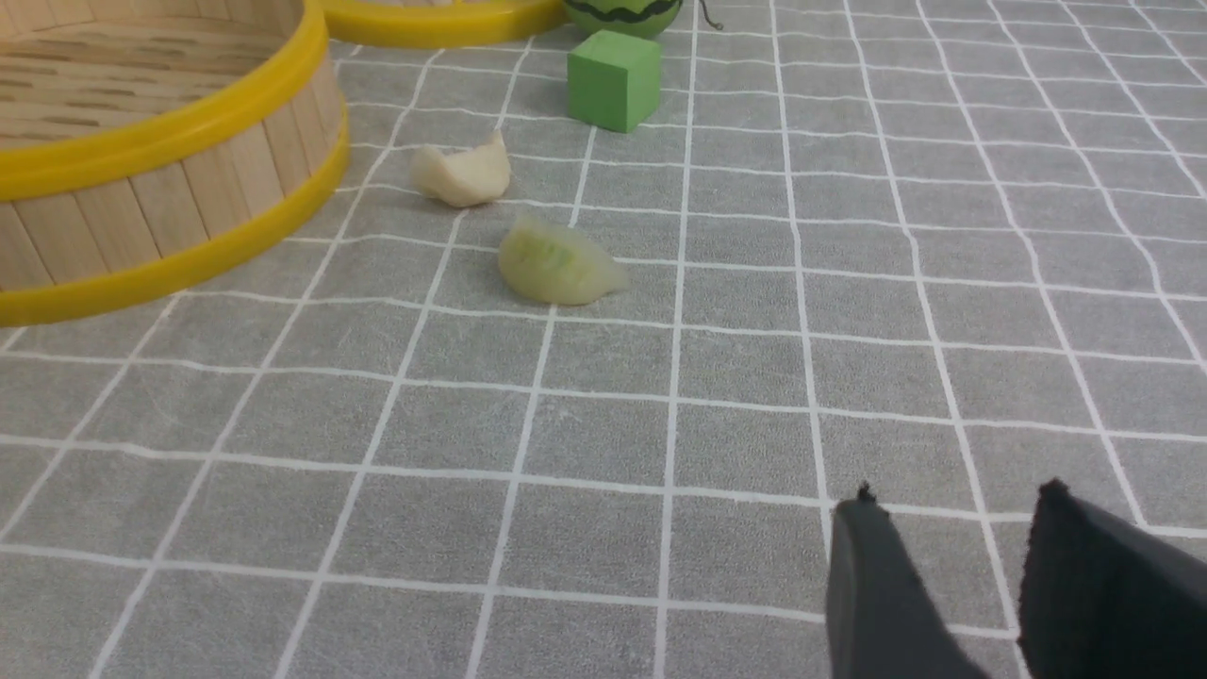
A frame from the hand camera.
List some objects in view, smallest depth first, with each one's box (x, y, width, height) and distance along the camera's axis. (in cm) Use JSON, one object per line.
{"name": "round wooden basket", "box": [0, 0, 349, 326], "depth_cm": 30.8}
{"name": "pale green vegetable piece", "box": [499, 215, 130, 91], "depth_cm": 33.2}
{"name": "green cube", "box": [568, 30, 93, 103], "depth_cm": 42.9}

